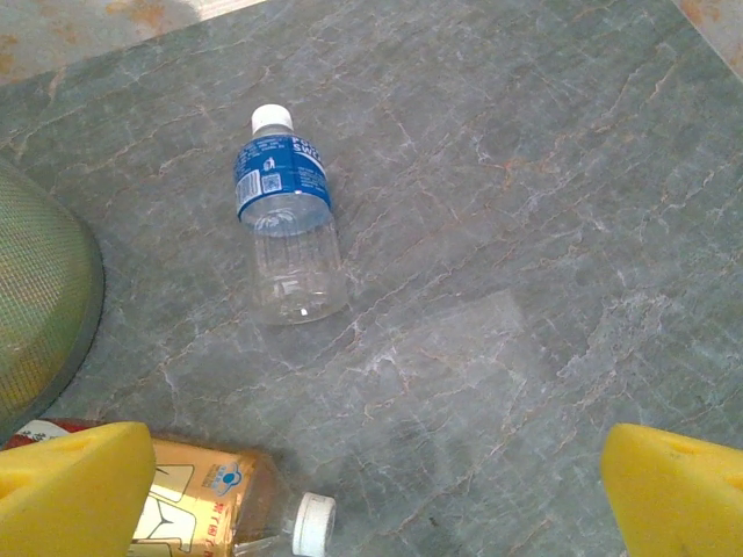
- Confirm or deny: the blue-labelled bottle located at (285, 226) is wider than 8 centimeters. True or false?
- false
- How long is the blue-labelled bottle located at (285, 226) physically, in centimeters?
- About 16.4 centimeters.
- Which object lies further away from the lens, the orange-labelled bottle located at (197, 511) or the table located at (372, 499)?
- the table
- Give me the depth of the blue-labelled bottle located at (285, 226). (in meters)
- I'd say 0.282 meters.
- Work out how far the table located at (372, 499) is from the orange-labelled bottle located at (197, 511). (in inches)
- About 4.1 inches.
